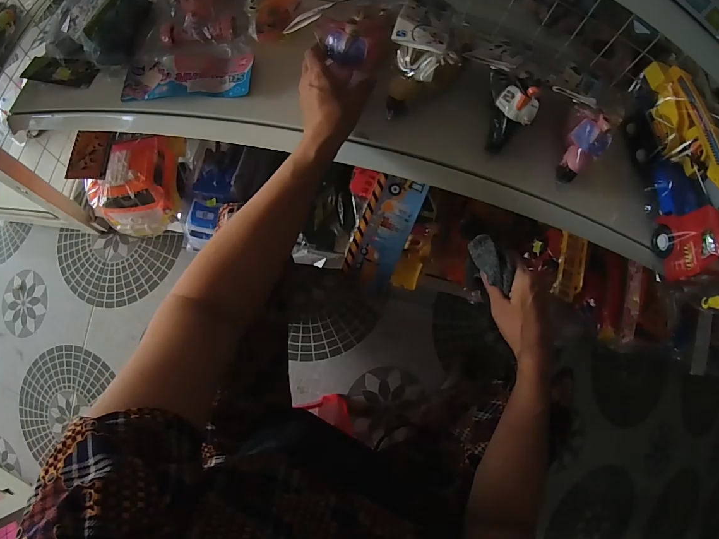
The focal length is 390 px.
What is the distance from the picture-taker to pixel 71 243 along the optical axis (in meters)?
0.801

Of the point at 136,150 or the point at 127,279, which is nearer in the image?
the point at 136,150

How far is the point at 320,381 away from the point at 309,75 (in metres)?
0.634

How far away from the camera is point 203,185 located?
2.093ft

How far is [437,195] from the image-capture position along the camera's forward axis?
2.497ft

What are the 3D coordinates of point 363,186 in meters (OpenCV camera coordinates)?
(0.008, -0.131, 0.605)

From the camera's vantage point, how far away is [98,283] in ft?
2.595

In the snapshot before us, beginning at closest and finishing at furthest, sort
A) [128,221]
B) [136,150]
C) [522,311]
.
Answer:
[522,311]
[136,150]
[128,221]

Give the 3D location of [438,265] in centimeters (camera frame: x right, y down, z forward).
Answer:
(15.7, -0.9, 76.4)

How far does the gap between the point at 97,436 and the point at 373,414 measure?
710 millimetres

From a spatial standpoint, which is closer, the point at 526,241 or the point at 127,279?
the point at 526,241

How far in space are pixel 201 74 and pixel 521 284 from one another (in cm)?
45.8

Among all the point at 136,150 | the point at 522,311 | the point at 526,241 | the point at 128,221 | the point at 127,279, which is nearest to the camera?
the point at 522,311

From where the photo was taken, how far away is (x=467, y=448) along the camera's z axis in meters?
0.431

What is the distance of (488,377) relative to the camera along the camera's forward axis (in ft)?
2.571

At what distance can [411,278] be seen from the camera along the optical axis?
2.477 feet

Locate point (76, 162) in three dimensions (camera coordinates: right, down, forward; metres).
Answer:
(-0.448, -0.188, 0.493)

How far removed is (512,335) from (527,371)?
4.0 cm

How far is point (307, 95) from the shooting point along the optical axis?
376 mm

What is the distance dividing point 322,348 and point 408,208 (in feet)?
1.285

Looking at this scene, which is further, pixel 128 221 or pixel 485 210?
pixel 485 210

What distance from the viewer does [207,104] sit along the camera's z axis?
1.419 feet

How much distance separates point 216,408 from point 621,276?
0.729 meters
